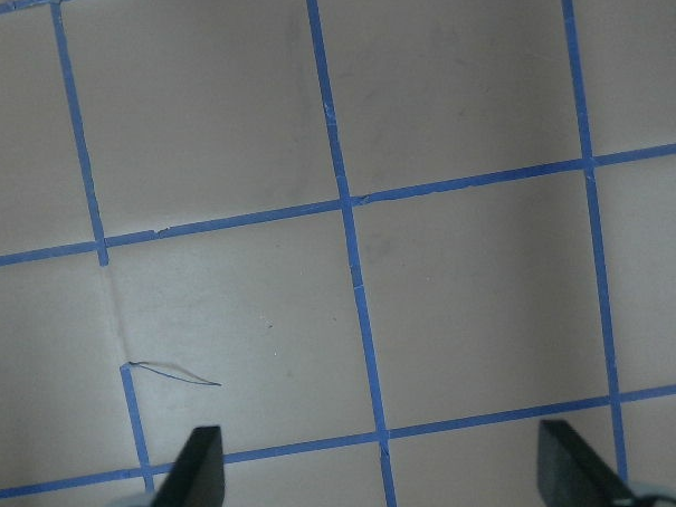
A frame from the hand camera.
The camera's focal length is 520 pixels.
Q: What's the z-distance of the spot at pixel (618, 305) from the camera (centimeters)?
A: about 52 centimeters
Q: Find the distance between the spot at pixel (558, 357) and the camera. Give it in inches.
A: about 21 inches
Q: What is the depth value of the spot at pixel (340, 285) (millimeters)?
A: about 517 millimeters
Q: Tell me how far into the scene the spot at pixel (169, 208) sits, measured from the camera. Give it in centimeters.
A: about 51 centimeters
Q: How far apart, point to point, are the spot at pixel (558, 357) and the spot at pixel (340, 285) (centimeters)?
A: about 23 centimeters
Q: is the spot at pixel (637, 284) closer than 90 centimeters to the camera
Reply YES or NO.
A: YES
